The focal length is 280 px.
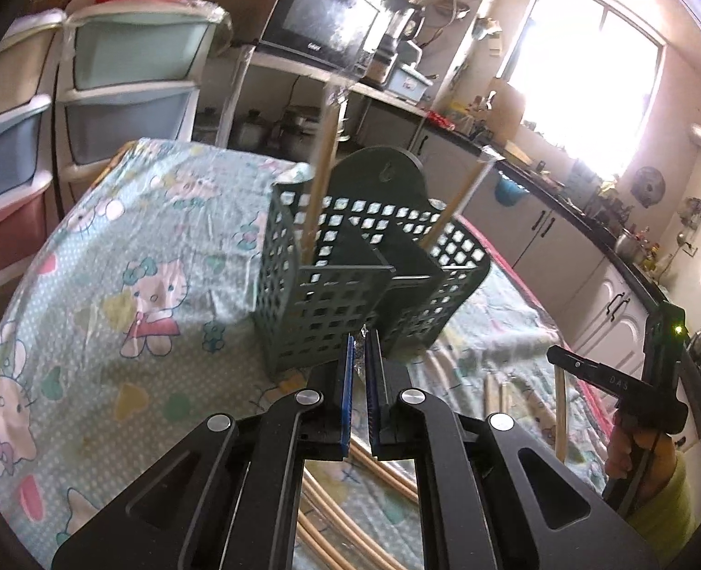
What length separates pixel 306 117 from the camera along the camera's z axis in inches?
31.20

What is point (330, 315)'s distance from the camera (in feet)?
0.582

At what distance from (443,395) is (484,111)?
1.855 m

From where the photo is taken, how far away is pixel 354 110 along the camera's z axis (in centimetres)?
141.3

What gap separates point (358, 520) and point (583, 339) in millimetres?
1329

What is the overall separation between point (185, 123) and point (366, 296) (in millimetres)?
648

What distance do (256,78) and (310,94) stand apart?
33.1 centimetres

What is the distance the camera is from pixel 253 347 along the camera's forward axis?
0.695ft

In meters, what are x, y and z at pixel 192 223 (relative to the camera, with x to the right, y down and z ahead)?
(-0.187, -0.072, 0.294)

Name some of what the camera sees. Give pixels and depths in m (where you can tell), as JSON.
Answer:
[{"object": "green utensil caddy", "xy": [355, 277], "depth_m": 0.161}, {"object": "clear-wrapped chopstick packet", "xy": [360, 358]}, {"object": "Hello Kitty tablecloth", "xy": [139, 277], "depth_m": 0.209}]

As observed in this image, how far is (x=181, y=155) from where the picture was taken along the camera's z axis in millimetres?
398

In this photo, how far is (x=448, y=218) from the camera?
0.836ft

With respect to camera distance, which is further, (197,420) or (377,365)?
(197,420)

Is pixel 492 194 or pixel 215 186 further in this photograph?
pixel 492 194

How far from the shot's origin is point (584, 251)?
3.663 ft

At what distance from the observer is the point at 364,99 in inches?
55.27

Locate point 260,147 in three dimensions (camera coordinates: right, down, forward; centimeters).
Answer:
(-32.4, -49.1, 89.9)

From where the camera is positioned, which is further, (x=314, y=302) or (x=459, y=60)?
(x=459, y=60)
